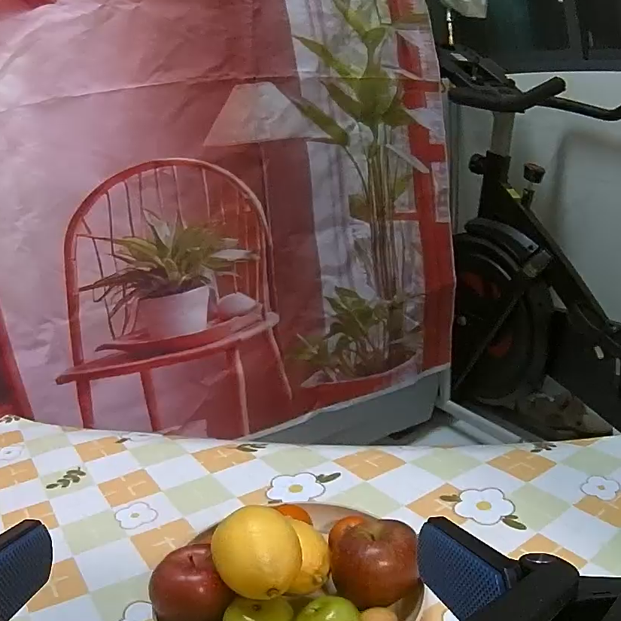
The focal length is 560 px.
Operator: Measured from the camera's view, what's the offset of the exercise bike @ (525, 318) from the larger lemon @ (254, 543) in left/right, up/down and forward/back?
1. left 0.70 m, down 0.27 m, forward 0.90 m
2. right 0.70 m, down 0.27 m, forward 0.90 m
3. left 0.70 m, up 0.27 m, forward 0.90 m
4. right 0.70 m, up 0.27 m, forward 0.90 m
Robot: 4
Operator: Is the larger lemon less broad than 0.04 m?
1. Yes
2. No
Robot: 2
